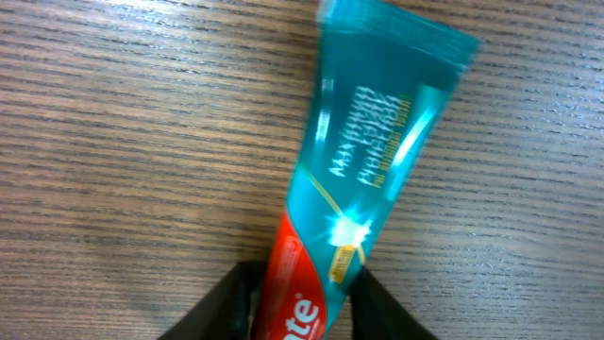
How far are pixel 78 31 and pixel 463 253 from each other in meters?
0.121

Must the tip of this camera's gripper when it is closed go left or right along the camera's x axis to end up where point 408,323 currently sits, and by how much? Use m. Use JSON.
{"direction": "right", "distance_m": 0.022}

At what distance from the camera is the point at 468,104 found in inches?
3.06

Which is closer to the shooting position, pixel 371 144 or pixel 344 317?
pixel 371 144

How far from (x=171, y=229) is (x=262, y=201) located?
29 mm

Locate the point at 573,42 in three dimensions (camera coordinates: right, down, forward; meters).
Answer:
(0.065, -0.031, 0.073)

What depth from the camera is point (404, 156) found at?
69 millimetres

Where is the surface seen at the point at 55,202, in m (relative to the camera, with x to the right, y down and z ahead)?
(-0.069, 0.009, 0.085)

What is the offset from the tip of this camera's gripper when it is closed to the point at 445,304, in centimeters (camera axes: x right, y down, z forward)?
(5.2, 1.3, 1.2)

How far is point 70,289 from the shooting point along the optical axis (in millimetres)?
97

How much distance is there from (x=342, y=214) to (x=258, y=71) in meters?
0.039

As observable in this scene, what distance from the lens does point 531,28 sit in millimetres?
71

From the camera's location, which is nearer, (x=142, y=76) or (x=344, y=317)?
(x=142, y=76)

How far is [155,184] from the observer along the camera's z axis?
0.274 ft

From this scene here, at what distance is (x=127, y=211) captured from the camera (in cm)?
8.7

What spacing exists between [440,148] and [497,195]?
2.5 centimetres

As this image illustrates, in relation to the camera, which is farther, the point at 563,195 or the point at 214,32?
the point at 563,195

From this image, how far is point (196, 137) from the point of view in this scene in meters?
0.079

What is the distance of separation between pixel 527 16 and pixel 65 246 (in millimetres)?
138

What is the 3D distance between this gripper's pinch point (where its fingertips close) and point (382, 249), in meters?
0.028

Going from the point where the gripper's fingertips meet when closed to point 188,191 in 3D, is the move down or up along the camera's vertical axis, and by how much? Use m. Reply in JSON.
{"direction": "up", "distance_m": 0.028}

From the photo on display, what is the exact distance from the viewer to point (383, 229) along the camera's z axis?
0.093 metres

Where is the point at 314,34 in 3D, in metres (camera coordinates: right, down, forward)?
(0.003, -0.031, 0.070)

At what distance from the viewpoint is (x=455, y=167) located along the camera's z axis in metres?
0.085

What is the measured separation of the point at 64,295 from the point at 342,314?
0.092 metres
